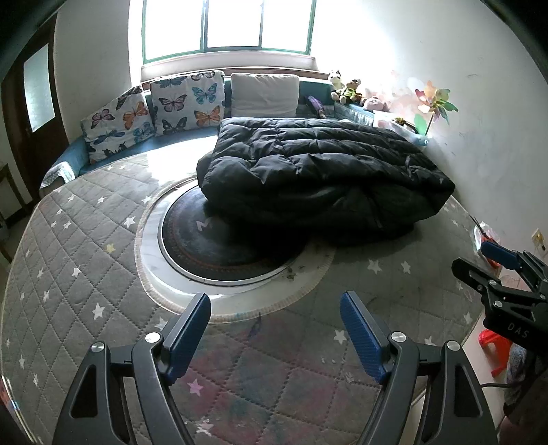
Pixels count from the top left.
**Question:** farther from camera: pixel (405, 217) or pixel (253, 305)?
**Answer:** Pixel (405, 217).

**Question:** Please tell me the depth of pixel (250, 309) as seen from the camera.
**Answer:** Approx. 10.3 in.

**Question:** Estimate depth: pixel (119, 325).
**Answer:** Approx. 9.0 in.

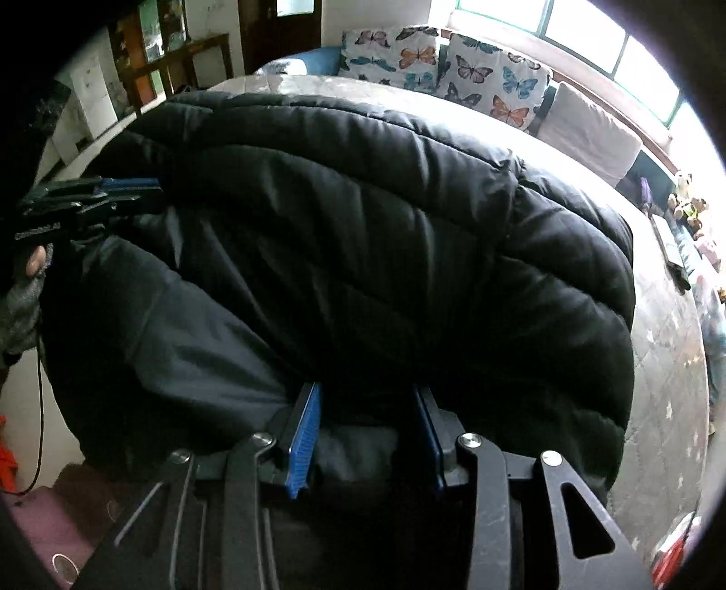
**Question:** farther from camera: pixel (368, 316) or pixel (211, 418)?
**Answer:** Pixel (368, 316).

**Question:** Please tell me the depth of pixel (271, 171) as seen from the camera.
**Answer:** Approx. 4.3 in.

**Question:** Estimate depth: pixel (317, 133).
**Answer:** Approx. 4.2 in.

